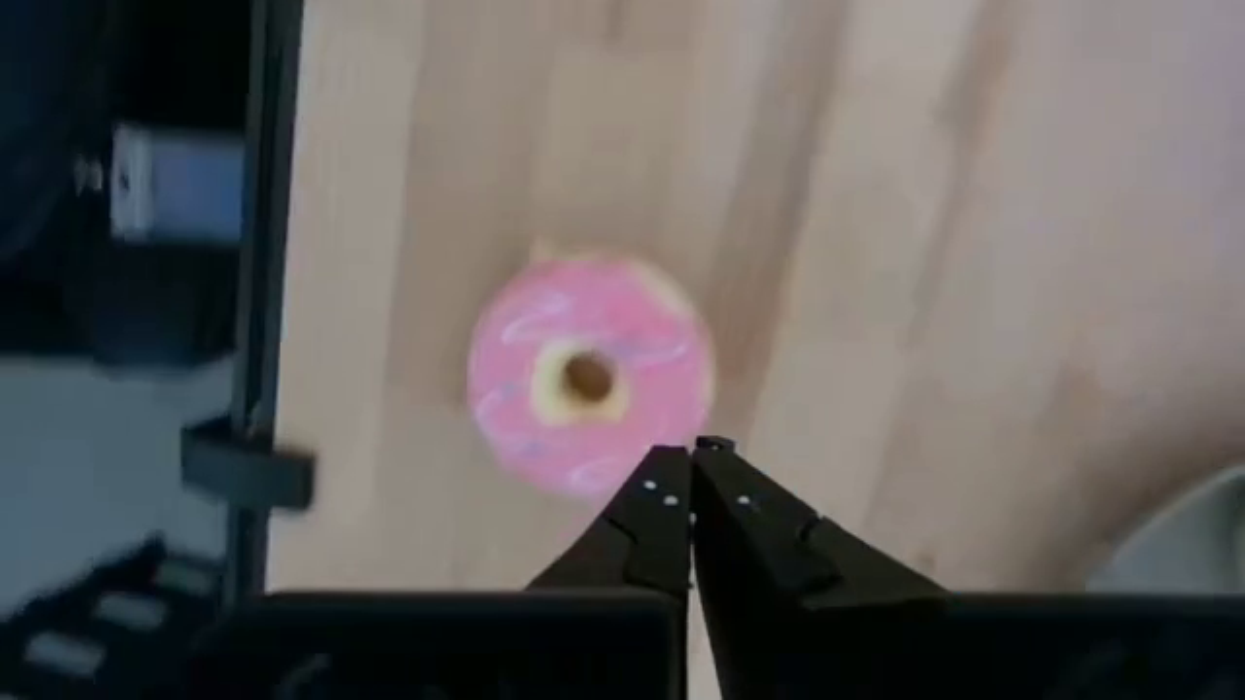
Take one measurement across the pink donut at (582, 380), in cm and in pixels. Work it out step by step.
True size ≈ 8.1 cm
Opposite edges: (486, 436), (686, 301)
Size in the image = √((686 − 486)² + (436 − 301)²) = 241 px
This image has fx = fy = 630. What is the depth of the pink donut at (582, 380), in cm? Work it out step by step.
Distance = focal length × true size ÷ size in the image = 630 × 8.1 ÷ 241 = 21.2 cm
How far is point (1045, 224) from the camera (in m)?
0.204
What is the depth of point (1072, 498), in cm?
21.9
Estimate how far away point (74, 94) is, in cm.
40.0
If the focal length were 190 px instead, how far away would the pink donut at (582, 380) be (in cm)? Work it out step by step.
Distance = focal length × true size ÷ size in the image = 190 × 8.1 ÷ 241 = 6.4 cm
